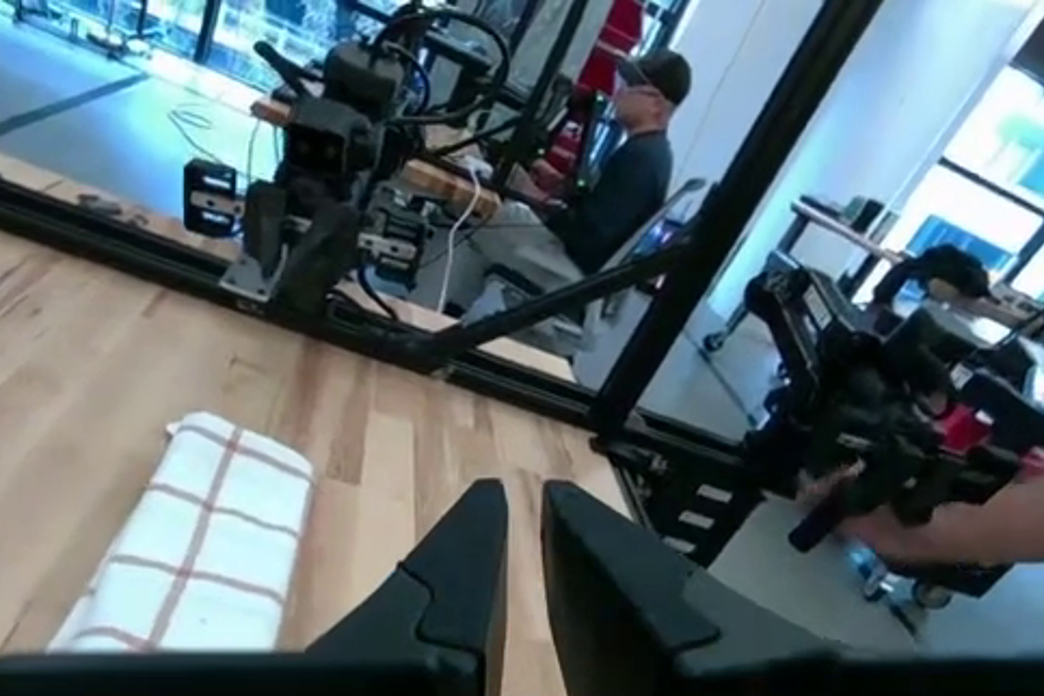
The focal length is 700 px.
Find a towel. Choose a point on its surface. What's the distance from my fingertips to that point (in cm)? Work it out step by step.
Where the fingertips would meet: at (531, 519), depth ~ 11.0 cm
Towel: at (193, 573), depth ~ 41.1 cm
Forward = object depth - fingertip depth = 41.1 - 11.0 = 30.1 cm
Right of the fingertips ~ -17.1 cm
Down from the fingertips ~ 8.5 cm
Distance = sqrt(forward**2 + right**2 + down**2) = sqrt(30.1**2 + (-17.1)**2 + 8.5**2) = 35.6 cm
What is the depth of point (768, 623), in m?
0.063
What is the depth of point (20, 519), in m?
0.409
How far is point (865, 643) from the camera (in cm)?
246.0
